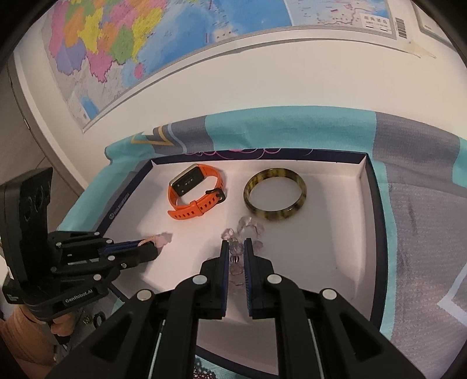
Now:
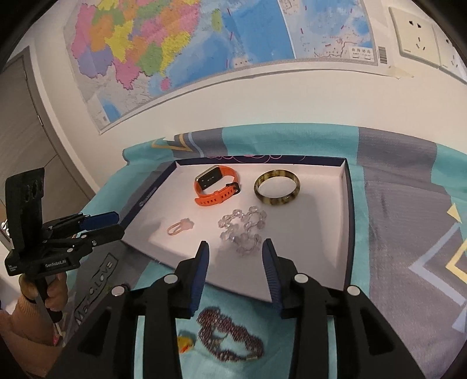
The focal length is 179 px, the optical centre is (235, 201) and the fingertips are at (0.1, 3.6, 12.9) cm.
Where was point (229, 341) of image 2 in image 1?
out of view
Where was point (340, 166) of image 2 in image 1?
[358, 164]
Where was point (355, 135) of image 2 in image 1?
[371, 121]
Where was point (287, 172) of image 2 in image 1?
[288, 171]
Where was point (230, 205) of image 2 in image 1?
[213, 218]
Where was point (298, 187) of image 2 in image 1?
[304, 194]
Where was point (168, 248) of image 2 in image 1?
[146, 278]
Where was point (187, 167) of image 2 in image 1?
[165, 166]
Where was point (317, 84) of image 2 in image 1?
[321, 57]
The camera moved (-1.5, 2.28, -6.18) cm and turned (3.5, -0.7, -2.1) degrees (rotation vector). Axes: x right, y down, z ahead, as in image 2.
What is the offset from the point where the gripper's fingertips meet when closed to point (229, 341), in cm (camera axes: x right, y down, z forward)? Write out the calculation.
In image 1: out of view, so can't triangulate
Depth by eye ~ 12.2 cm
Right of the camera ~ -0.5 cm
Down from the camera ~ 12.3 cm
Offset = (right, down, depth) - fingertips = (-0.5, 12.3, 12.2) - (0.1, 3.6, 12.9) = (-0.6, 8.7, -0.7) cm
Is that point where the fingertips would close? no
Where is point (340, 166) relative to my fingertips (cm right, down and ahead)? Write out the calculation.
In image 1: (358, 164)
Lens distortion: too large to triangulate
Depth by eye ~ 20.6 cm
Right of the camera ~ 14.0 cm
Down from the camera ~ -4.6 cm
Offset = (right, down, depth) - fingertips = (14.0, -4.6, 20.6) - (0.1, 3.6, 12.9) = (13.9, -8.2, 7.7) cm
Is that point where the fingertips would close? no
